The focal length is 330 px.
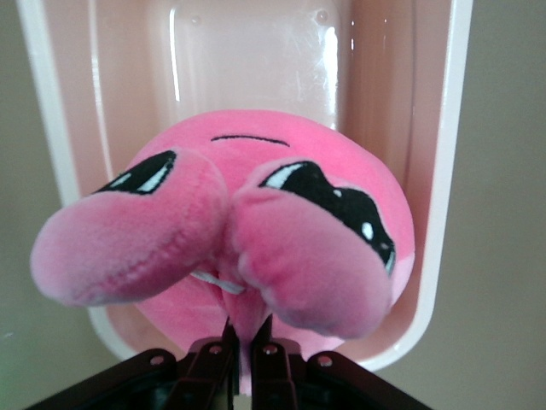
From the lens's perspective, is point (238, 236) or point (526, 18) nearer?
point (238, 236)

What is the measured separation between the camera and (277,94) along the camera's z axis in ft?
1.038

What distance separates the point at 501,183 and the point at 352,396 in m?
0.341

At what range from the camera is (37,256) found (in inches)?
3.58

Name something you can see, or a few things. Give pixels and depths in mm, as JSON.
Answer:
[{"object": "toy", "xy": [257, 222], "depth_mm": 101}, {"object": "box", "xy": [439, 196], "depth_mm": 204}]

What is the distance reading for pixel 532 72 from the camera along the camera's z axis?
0.314 m

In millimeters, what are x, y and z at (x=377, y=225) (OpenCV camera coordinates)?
(32, 6, 103)

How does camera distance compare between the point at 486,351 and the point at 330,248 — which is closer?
the point at 330,248

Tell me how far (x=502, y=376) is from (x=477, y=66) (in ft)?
1.245

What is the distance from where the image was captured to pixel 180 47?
30.3cm

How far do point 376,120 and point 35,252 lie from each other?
10.12 inches

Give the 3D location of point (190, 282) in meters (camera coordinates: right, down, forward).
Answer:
(-0.035, 0.032, 0.138)

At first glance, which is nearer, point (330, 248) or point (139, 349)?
point (330, 248)

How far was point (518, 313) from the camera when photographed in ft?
1.287

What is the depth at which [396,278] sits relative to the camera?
18.6cm

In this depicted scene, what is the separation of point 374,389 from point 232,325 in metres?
0.060

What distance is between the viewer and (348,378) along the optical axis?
10.1 cm

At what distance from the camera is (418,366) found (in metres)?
0.413
